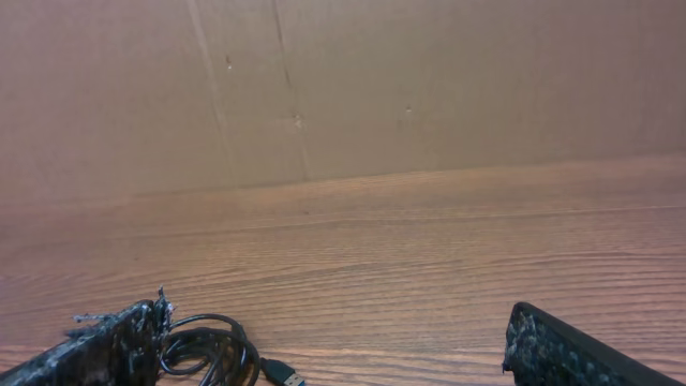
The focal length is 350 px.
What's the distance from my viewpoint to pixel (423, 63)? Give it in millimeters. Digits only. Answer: 549
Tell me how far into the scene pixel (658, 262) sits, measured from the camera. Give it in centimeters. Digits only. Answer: 33.9
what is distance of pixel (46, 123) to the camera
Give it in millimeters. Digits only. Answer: 680
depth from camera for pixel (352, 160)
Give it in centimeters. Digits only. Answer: 63.0
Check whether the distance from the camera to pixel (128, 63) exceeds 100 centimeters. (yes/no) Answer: no
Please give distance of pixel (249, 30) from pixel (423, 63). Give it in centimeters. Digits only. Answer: 28.6
